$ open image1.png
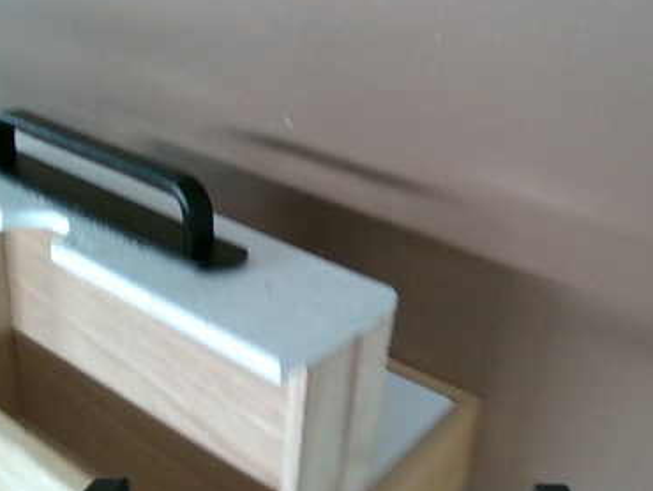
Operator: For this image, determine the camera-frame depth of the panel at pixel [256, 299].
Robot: 285 mm
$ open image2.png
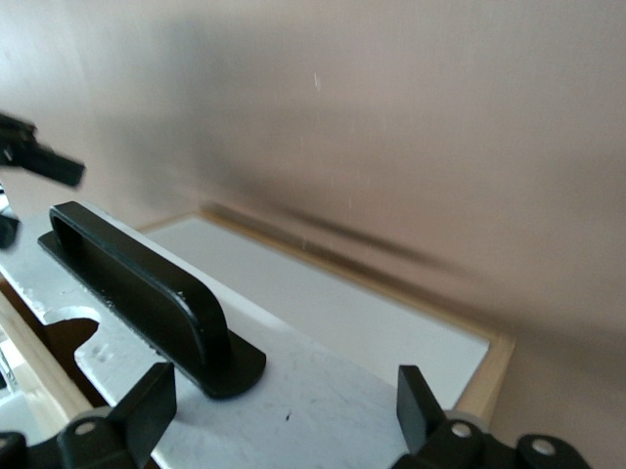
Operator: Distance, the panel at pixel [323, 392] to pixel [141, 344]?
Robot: 86 mm
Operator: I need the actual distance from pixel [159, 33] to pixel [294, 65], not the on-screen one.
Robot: 179 mm
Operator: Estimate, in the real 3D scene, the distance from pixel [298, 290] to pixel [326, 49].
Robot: 170 mm
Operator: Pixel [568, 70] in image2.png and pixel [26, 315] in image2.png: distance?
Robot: 353 mm
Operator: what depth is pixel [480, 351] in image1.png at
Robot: 409 mm
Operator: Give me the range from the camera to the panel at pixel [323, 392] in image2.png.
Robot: 145 mm
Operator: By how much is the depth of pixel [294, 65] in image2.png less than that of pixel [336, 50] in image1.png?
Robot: 138 mm
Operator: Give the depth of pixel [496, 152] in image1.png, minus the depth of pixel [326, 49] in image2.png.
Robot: 115 mm
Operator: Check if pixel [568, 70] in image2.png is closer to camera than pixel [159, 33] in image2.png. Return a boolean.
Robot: true
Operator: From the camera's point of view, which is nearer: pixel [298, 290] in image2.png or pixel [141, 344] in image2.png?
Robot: pixel [141, 344] in image2.png
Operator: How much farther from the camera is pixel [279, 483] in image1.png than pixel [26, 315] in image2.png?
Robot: 112 mm
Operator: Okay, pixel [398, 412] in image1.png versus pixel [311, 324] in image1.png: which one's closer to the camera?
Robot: pixel [311, 324] in image1.png
